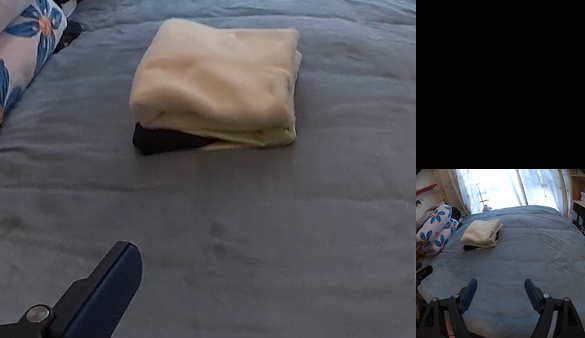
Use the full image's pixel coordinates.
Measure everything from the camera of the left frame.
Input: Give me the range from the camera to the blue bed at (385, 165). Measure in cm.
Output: The blue bed at (385, 165) sits about 46.2cm away.
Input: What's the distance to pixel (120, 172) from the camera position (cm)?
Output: It's about 52.4cm away.
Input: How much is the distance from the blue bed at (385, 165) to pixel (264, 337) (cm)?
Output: Estimated: 32.6cm.
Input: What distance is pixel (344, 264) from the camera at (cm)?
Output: 35.7cm, roughly.
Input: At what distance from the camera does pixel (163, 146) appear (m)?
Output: It's about 0.545m away.
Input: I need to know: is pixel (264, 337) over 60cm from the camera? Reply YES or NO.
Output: NO
